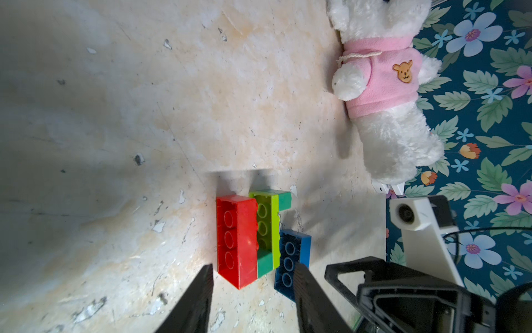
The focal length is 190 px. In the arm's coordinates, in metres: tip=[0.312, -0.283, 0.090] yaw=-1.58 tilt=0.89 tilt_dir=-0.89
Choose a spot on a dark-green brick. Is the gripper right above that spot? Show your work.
Dark-green brick: pixel (264, 260)
Spot straight below the gripper: (192, 238)
Gap right in the image ~ 0.052 m
Gap up in the image ~ -0.022 m
Image right, in the arm's axes = (cos(yaw), sin(yaw)) = (cos(-1.58), sin(-1.58)) = (-0.009, -1.000)
Image up, in the arm's axes = (-sin(yaw), cos(yaw)) = (1.000, -0.009)
Move = gap right * image right + gap up * image up = 0.052 * (-0.009, -1.000) + (-0.022) * (1.000, -0.009) = (-0.022, -0.052) m
New position = tip + move = (0.312, -0.283) + (-0.022, -0.052) = (0.290, -0.335) m
Length of the move = sqrt((-0.022)**2 + (-0.052)**2) = 0.056 m
Lined up (within 0.02 m)? 0.056 >= 0.02, so no
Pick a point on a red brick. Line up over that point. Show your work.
Red brick: pixel (237, 239)
Spot straight below the gripper: (192, 238)
Gap right in the image ~ 0.022 m
Gap up in the image ~ 0.001 m
Image right, in the arm's axes = (cos(yaw), sin(yaw)) = (cos(-1.58), sin(-1.58)) = (-0.009, -1.000)
Image up, in the arm's axes = (-sin(yaw), cos(yaw)) = (1.000, -0.009)
Move = gap right * image right + gap up * image up = 0.022 * (-0.009, -1.000) + 0.001 * (1.000, -0.009) = (0.001, -0.022) m
New position = tip + move = (0.312, -0.283) + (0.001, -0.022) = (0.313, -0.305) m
Length of the move = sqrt(0.001**2 + (-0.022)**2) = 0.022 m
Lined up before the move (within 0.02 m)? 0.022 >= 0.02, so no
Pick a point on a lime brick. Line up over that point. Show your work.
Lime brick: pixel (268, 224)
Spot straight below the gripper: (192, 238)
Gap right in the image ~ 0.061 m
Gap up in the image ~ 0.005 m
Image right, in the arm's axes = (cos(yaw), sin(yaw)) = (cos(-1.58), sin(-1.58)) = (-0.009, -1.000)
Image up, in the arm's axes = (-sin(yaw), cos(yaw)) = (1.000, -0.009)
Move = gap right * image right + gap up * image up = 0.061 * (-0.009, -1.000) + 0.005 * (1.000, -0.009) = (0.004, -0.061) m
New position = tip + move = (0.312, -0.283) + (0.004, -0.061) = (0.316, -0.344) m
Length of the move = sqrt(0.004**2 + (-0.061)**2) = 0.061 m
Lined up before the move (within 0.02 m)? 0.061 >= 0.02, so no
